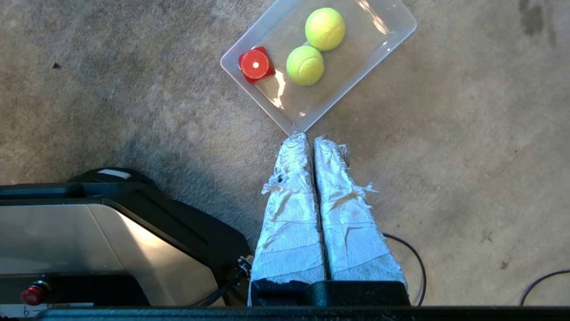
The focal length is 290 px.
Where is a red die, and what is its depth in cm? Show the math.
Position in the image: (256, 66)
Endpoints: (249, 50), (261, 79)
Apparent size = sqrt((261 - 249)^2 + (79 - 50)^2) = 31 px
Real size: about 4.9 cm
Distance = focal length * real size / apparent size = 290 * 4.9 / 31 = 45.8 cm
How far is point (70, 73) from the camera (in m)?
0.534
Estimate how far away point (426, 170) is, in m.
0.583
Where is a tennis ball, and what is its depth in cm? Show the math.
Position in the image: (325, 28)
Endpoints: (305, 29), (345, 29)
Apparent size = 345 - 305 = 40 px
Real size: about 6.4 cm
Distance = focal length * real size / apparent size = 290 * 6.4 / 40 = 46.4 cm
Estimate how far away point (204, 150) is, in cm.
57.0
